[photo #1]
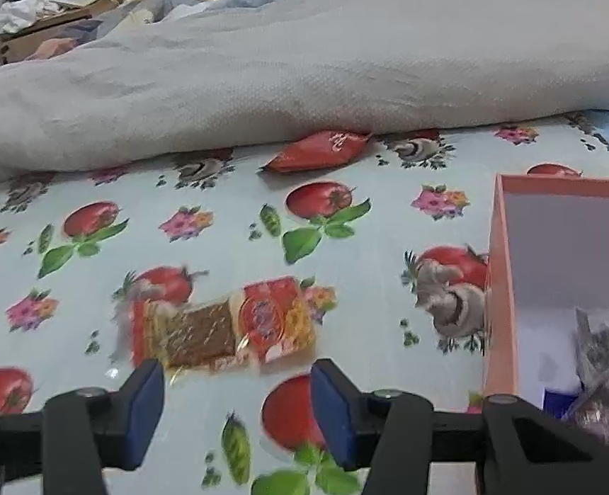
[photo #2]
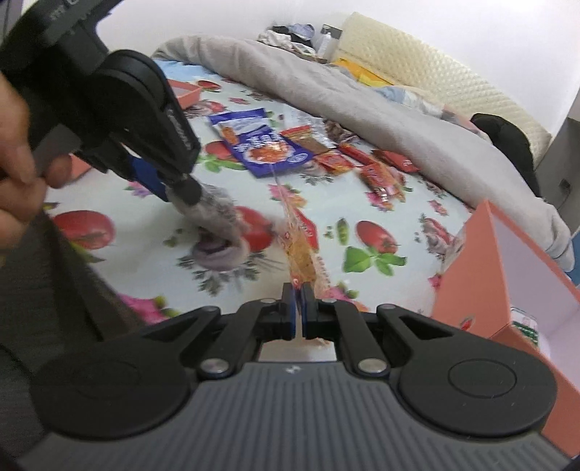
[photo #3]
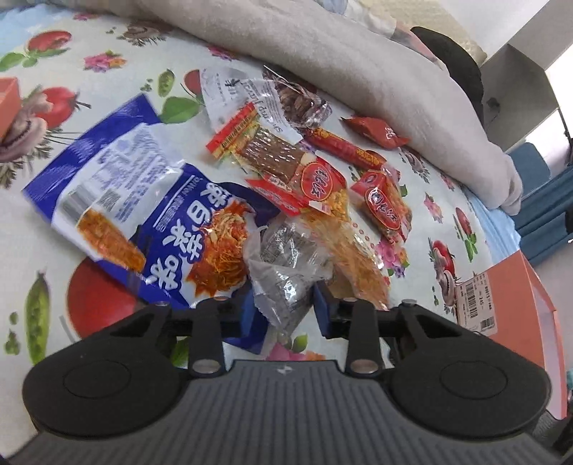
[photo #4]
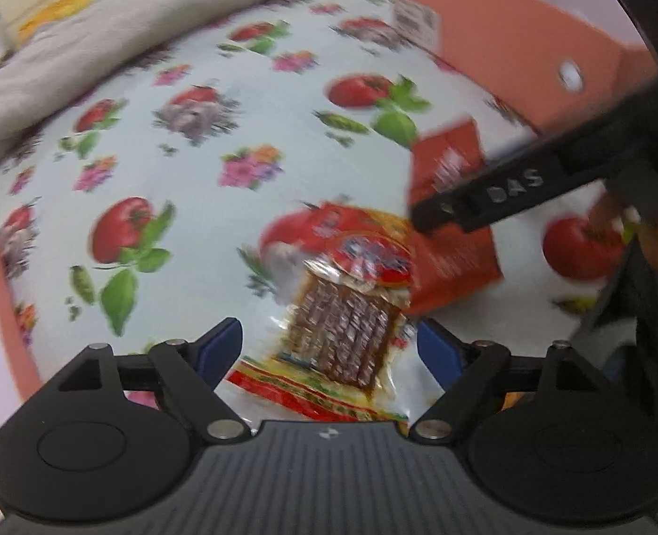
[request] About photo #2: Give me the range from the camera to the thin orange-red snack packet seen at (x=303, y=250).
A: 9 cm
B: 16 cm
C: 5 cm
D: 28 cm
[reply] B
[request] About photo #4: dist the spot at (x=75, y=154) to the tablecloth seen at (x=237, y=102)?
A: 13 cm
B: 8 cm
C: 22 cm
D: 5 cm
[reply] C
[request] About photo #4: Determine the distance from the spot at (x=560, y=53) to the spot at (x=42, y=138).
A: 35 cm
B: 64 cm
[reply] B
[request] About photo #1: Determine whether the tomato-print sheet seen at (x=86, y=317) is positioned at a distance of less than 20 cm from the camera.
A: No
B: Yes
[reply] A
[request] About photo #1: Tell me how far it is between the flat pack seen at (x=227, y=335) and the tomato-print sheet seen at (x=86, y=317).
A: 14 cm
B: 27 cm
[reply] A
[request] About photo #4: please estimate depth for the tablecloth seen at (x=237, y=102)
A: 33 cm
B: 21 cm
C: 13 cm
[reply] A
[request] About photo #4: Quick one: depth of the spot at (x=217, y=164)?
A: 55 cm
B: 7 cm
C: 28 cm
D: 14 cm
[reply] C
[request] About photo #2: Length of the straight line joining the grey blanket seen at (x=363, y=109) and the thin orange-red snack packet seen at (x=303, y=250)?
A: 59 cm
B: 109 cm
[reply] A
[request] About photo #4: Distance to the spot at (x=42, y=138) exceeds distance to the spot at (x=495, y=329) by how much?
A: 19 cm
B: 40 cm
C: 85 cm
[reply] A
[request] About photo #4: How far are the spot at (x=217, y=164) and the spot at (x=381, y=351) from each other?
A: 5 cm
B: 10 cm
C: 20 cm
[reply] C
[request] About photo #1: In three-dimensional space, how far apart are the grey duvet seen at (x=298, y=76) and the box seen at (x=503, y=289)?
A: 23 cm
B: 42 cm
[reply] B
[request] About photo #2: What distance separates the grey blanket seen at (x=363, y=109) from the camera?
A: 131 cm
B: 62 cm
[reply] B
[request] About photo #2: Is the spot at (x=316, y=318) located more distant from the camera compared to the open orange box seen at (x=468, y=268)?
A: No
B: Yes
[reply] A
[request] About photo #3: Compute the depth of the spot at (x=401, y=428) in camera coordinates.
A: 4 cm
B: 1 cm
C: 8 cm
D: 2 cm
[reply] A
